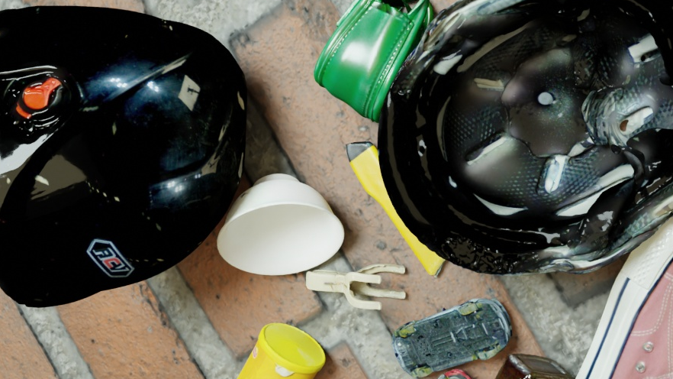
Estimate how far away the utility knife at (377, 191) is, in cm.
68.0
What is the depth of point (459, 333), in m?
0.656
